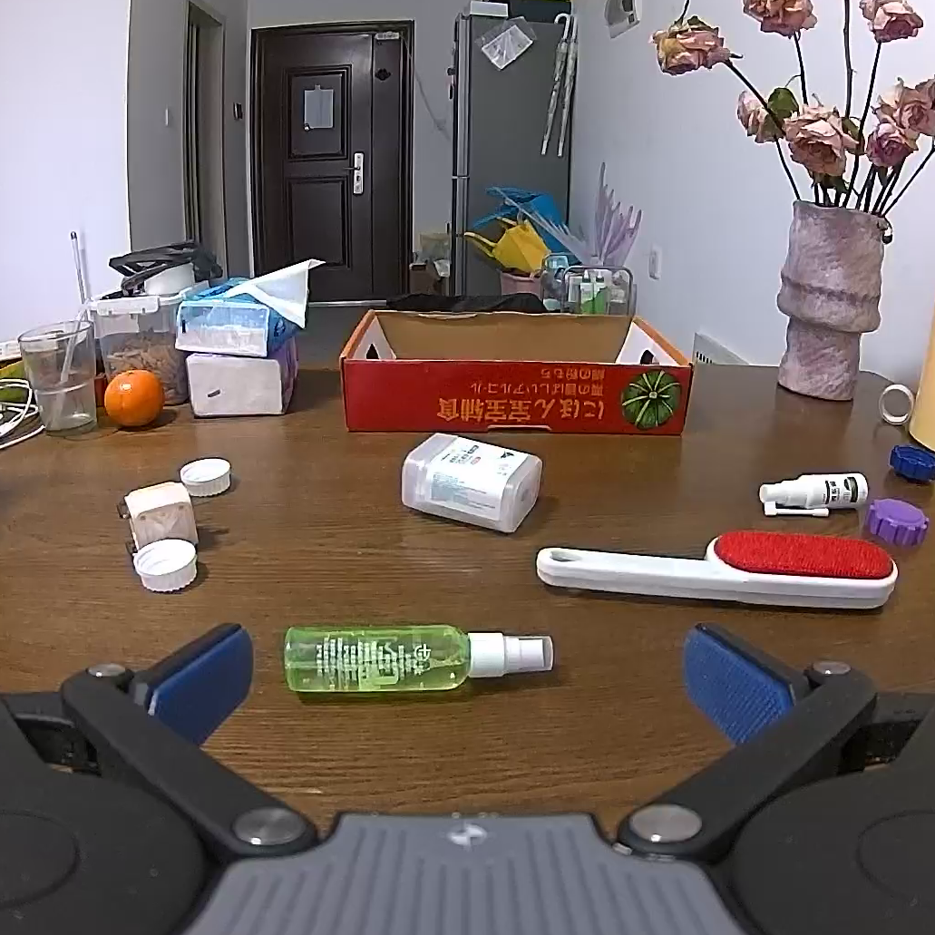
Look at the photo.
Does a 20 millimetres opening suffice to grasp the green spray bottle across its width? No.
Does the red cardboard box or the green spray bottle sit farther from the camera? The red cardboard box.
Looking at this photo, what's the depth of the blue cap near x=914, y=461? Roughly 548 millimetres.
